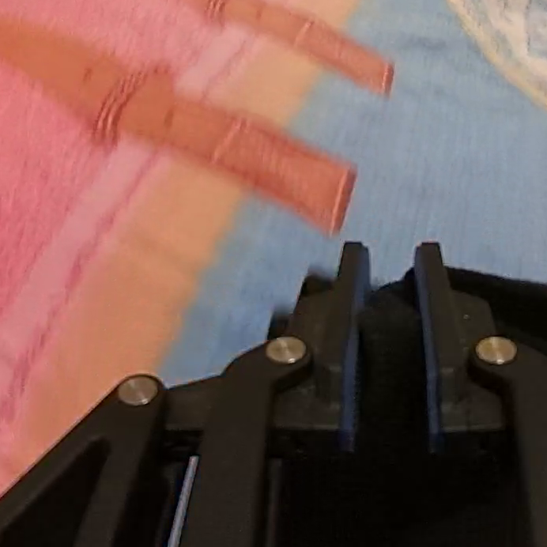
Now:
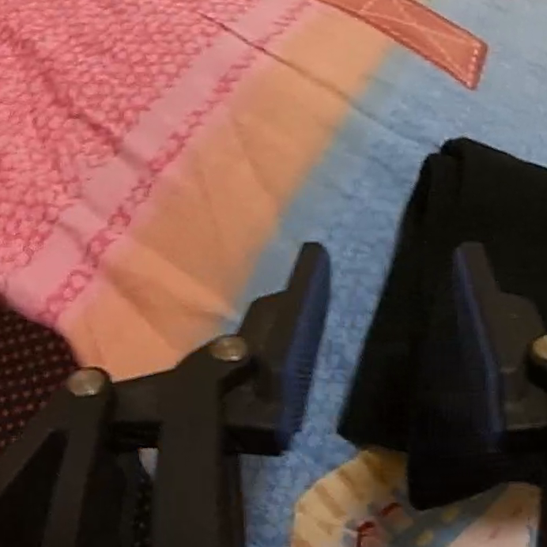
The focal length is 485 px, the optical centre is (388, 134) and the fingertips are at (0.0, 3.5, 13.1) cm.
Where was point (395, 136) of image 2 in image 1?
[247, 306]
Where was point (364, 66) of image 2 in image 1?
[216, 227]
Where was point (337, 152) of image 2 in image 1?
[188, 334]
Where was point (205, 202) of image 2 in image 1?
[73, 395]
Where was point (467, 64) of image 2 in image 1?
[332, 198]
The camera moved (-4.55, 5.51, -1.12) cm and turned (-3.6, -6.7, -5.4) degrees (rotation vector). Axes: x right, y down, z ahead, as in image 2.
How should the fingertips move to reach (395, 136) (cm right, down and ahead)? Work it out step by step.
In image 1: (247, 306)
Lens distortion: too large to triangulate
Estimated depth ≈ 21.0 cm
Right of the camera = (x - centre x) × depth / focal length = (395 - 388) × 21.0 / 485 = 0.3 cm
Down from the camera = (y - centre y) × depth / focal length = (136 - 134) × 21.0 / 485 = 0.1 cm
From the fingertips = (right, down, depth) - fingertips = (0.3, 0.1, 21.0) - (0.0, 3.5, 13.1) = (0.3, -3.4, 7.9) cm
Between the fingers? no
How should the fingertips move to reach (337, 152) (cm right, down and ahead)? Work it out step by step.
In image 1: (188, 334)
Lens distortion: too large to triangulate
Estimated depth ≈ 19.6 cm
Right of the camera = (x - centre x) × depth / focal length = (337 - 388) × 19.6 / 485 = -2.1 cm
Down from the camera = (y - centre y) × depth / focal length = (152 - 134) × 19.6 / 485 = 0.7 cm
From the fingertips = (right, down, depth) - fingertips = (-2.1, 0.7, 19.6) - (0.0, 3.5, 13.1) = (-2.1, -2.8, 6.5) cm
Between the fingers? no
